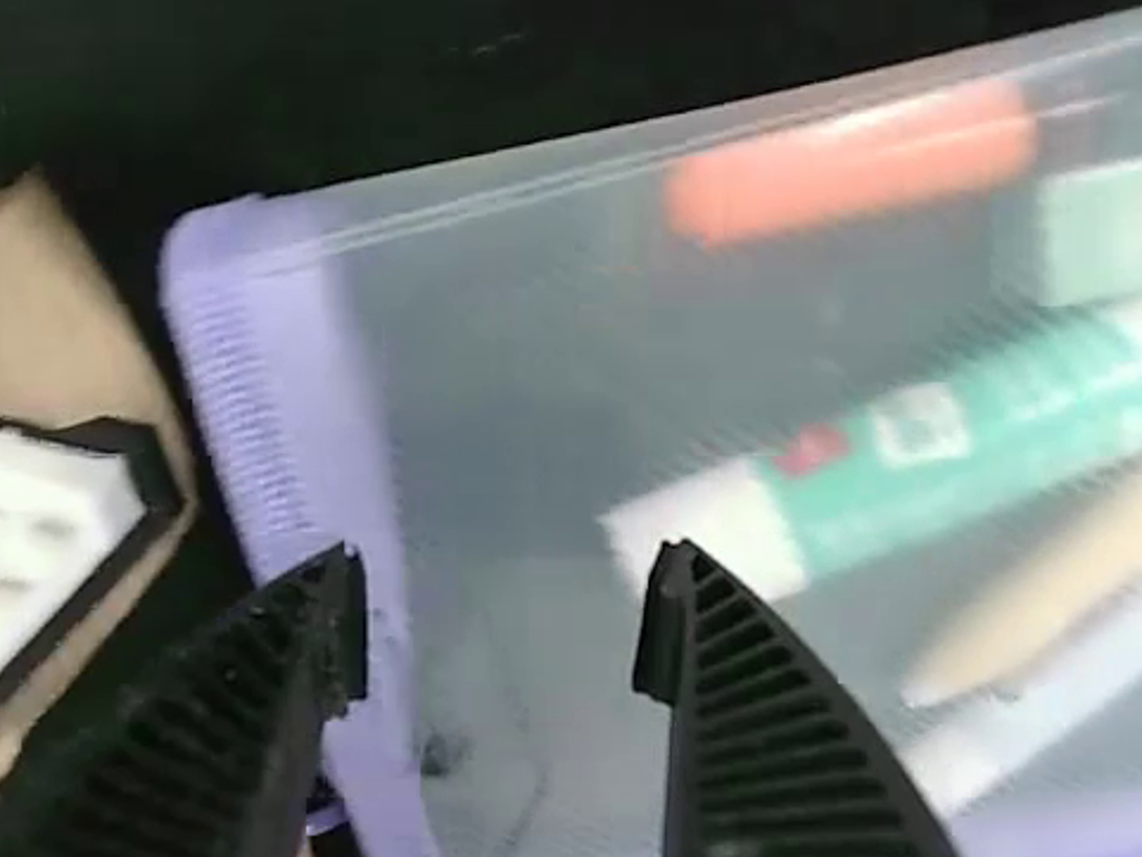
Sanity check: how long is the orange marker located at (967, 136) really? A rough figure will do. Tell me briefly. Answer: Around 5 cm long.
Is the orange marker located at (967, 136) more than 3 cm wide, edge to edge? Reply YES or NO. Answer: NO
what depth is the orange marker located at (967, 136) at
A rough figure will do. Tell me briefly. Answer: The camera is 14 cm from the orange marker located at (967, 136).
